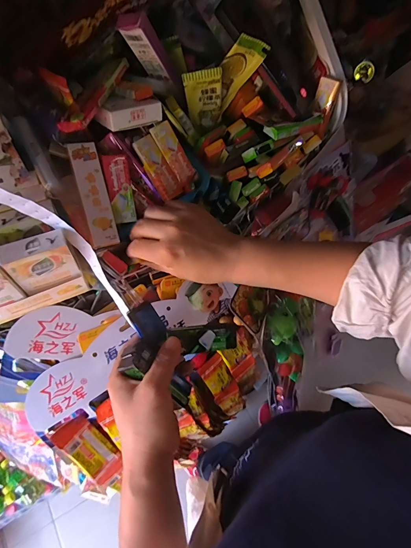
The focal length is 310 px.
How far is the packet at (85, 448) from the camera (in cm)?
39.0
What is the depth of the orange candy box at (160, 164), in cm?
39.7
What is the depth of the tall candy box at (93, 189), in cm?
36.3
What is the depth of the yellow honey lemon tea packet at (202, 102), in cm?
41.1
